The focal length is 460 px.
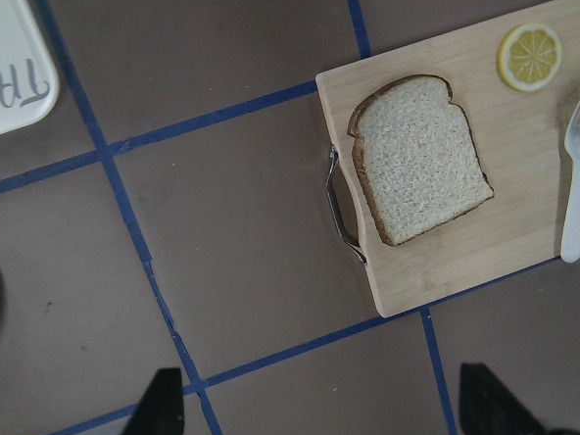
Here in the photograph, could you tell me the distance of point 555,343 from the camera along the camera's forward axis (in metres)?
0.503

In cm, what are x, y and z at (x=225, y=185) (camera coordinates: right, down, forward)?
(-5.6, -2.8, 39.9)

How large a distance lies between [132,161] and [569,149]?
39.2 cm

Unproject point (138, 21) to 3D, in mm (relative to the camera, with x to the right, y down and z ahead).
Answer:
(-119, -155, 355)

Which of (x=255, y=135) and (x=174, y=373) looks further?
(x=255, y=135)

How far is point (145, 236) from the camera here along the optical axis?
15.71 inches

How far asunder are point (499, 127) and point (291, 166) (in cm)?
19.0

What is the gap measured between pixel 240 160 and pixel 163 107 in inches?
3.04

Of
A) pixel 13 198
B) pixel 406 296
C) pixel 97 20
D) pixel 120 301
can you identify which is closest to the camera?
pixel 97 20

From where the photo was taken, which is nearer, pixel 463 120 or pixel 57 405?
pixel 463 120

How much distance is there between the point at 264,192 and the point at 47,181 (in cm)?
18.1

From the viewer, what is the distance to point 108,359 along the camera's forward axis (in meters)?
0.423

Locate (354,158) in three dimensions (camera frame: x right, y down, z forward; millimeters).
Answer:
(56, -51, 395)

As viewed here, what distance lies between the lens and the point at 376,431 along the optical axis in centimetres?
49.5

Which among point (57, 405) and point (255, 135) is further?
point (57, 405)

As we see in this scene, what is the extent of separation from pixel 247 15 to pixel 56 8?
146 millimetres

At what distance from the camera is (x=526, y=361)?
503mm

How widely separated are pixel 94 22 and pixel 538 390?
22.76 inches

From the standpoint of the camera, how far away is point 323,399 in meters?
0.473

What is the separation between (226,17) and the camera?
36.5 centimetres

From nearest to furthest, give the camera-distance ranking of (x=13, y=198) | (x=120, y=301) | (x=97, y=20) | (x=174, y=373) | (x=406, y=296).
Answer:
(x=174, y=373) → (x=97, y=20) → (x=13, y=198) → (x=120, y=301) → (x=406, y=296)

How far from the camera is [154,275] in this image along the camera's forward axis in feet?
1.344

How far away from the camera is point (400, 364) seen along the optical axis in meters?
0.478
